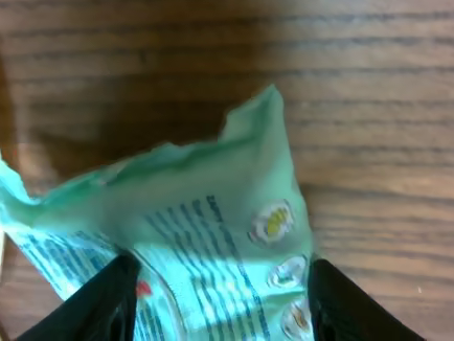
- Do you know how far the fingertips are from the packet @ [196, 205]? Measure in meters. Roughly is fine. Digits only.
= 0.03
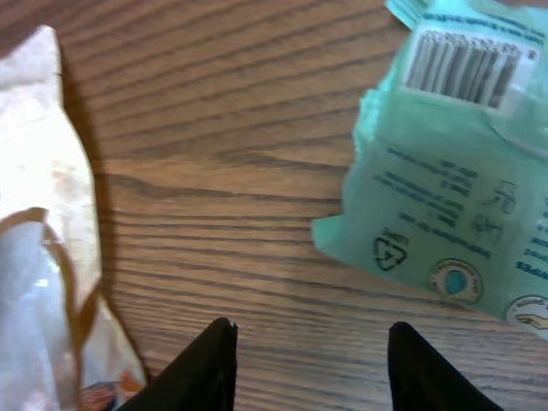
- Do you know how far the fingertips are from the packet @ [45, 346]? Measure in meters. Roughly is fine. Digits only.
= 0.12
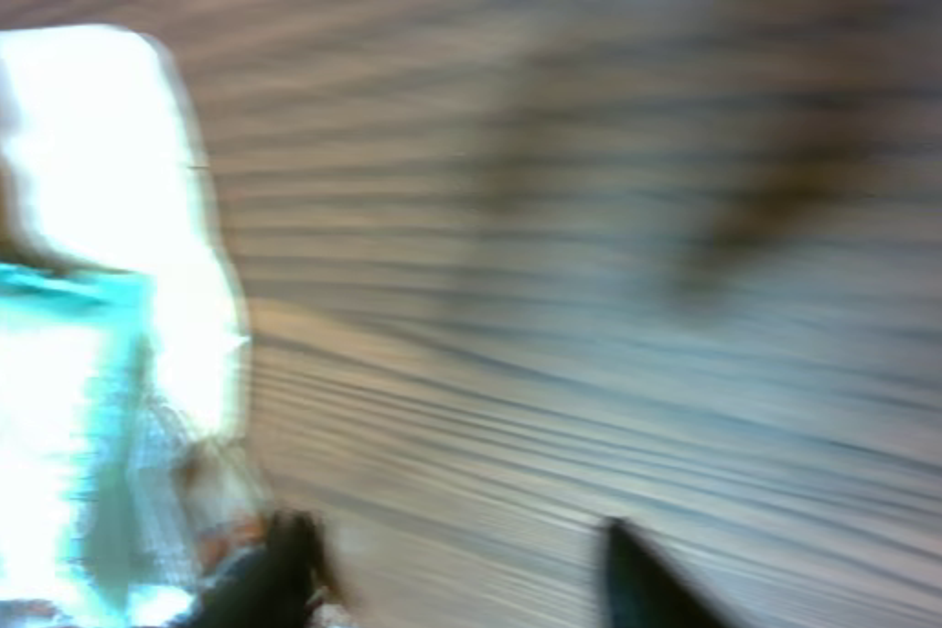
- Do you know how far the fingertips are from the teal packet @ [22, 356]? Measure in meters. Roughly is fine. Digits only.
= 0.12
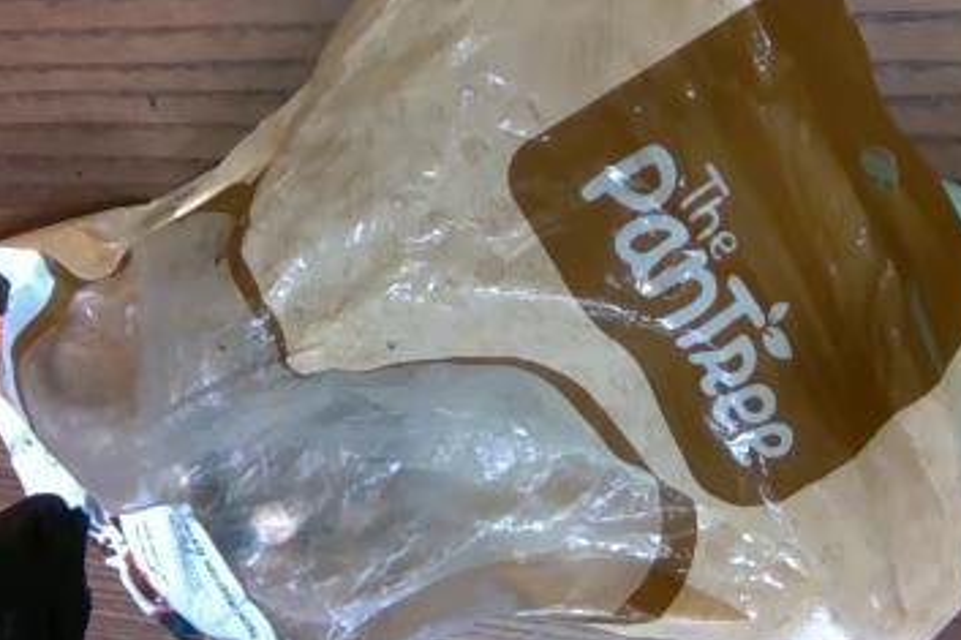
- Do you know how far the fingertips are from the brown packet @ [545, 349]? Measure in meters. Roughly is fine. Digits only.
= 0.05
